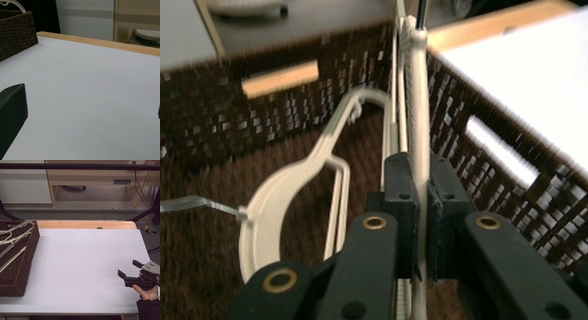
Tell me how far it is between the surface at <200, 105> and the surface at <335, 199>.
15.2 cm
At what distance from the camera does the surface at <200, 105> appear?
27.2 cm
Give me the range from the camera to the surface at <335, 199>.
26.6 cm
I want the one farther from the camera, the surface at <448, 139> or the surface at <571, 48>.
the surface at <571, 48>
Distance of the surface at <571, 48> relative to the surface at <217, 288>?
65.6 cm
From this vantage point, how far off is the surface at <217, 288>?
24.6 cm
